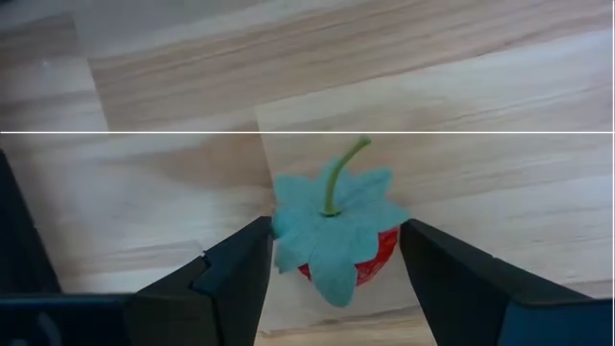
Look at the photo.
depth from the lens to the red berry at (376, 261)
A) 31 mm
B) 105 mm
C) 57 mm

B)

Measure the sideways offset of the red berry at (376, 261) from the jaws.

Right by 12 mm

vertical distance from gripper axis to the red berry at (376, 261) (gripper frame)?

Down by 8 mm

